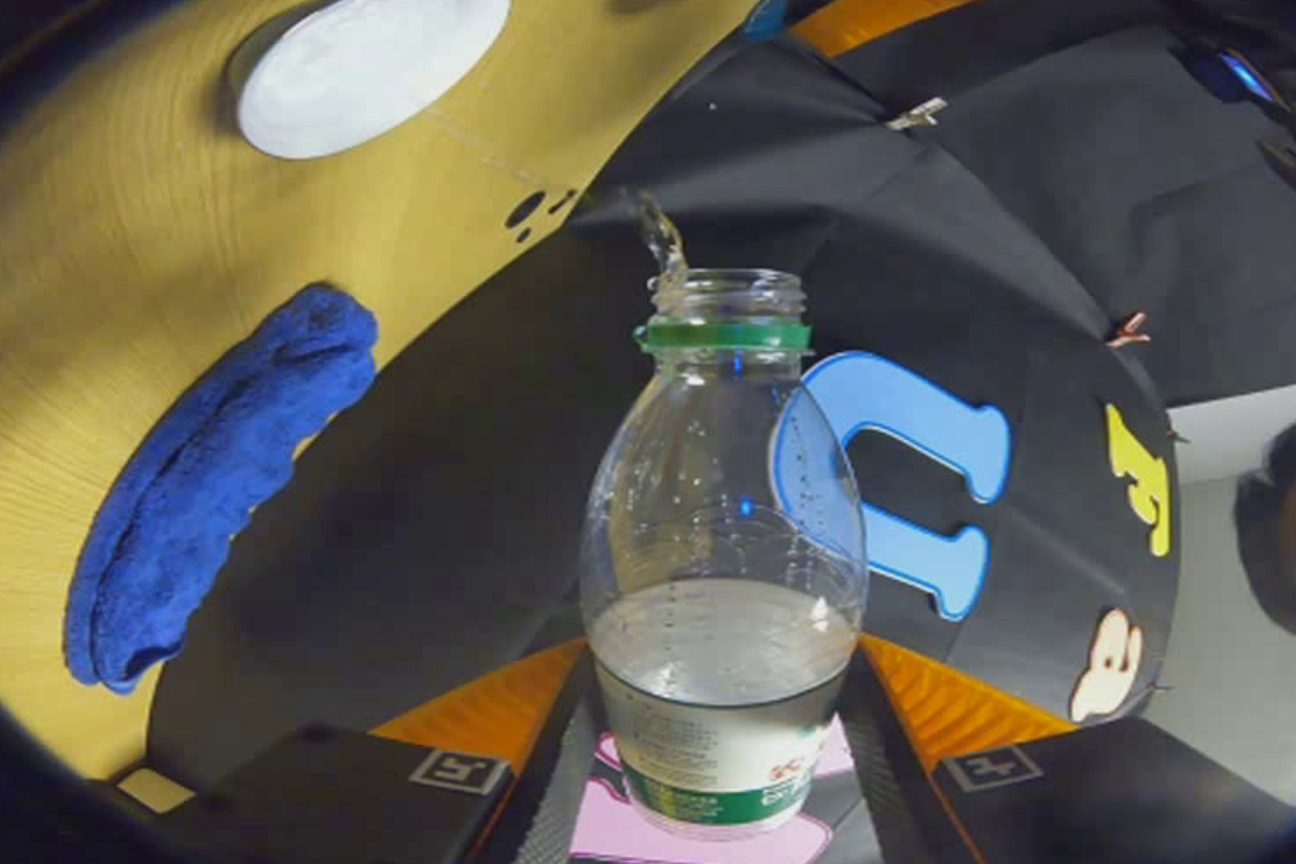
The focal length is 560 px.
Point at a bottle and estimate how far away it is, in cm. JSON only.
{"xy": [721, 559], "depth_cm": 9.5}
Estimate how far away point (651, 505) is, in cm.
9.9
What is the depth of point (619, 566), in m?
0.101
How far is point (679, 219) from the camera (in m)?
0.461
